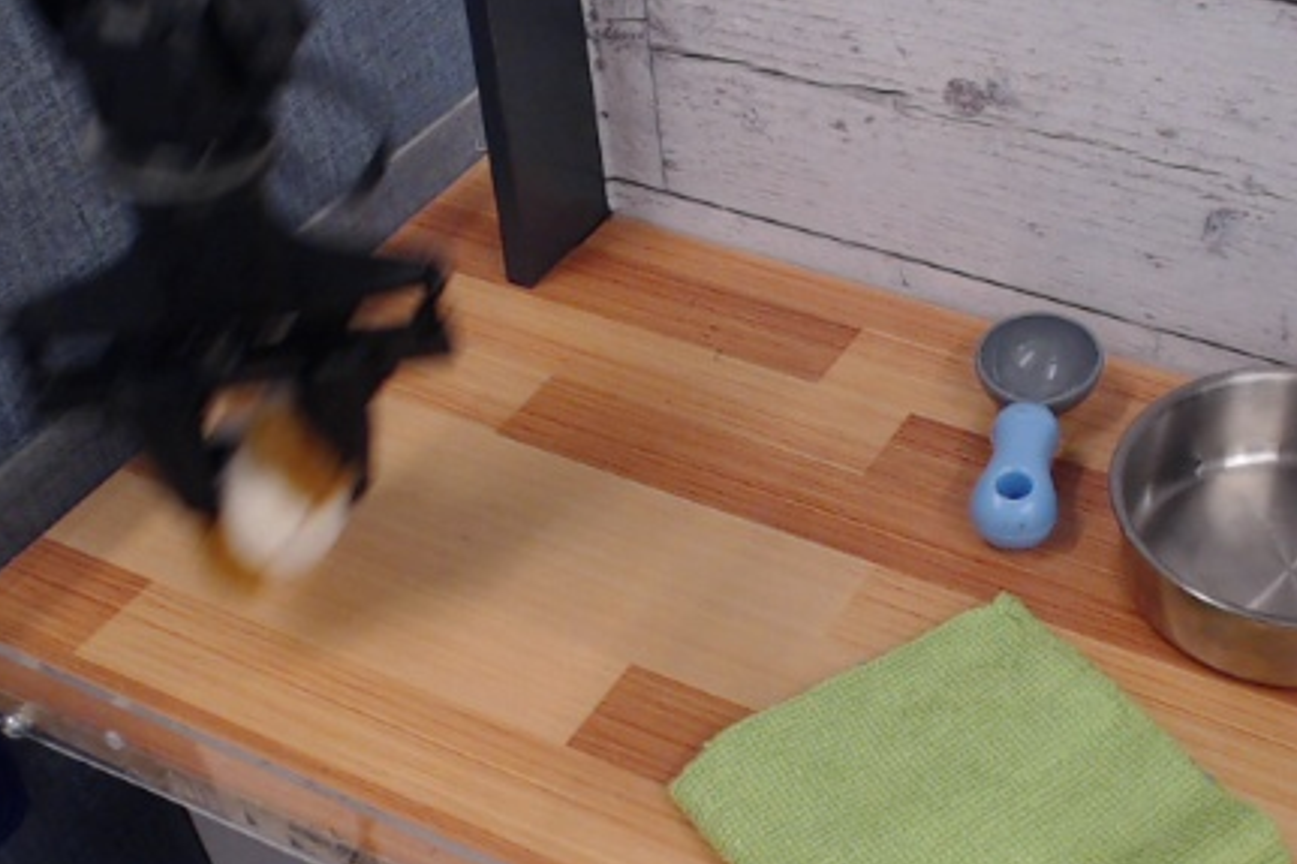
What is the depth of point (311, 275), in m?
0.438
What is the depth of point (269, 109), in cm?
40.6
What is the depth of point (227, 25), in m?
0.382
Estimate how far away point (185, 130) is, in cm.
38.6
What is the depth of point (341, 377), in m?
0.445
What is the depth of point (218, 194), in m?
0.392
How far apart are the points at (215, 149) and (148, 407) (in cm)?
7.5
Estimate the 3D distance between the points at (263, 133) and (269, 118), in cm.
0.6
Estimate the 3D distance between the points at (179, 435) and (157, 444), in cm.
0.6
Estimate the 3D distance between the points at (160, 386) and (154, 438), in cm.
1.4
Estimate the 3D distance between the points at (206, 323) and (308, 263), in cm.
3.0
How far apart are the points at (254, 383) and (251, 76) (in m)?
0.087
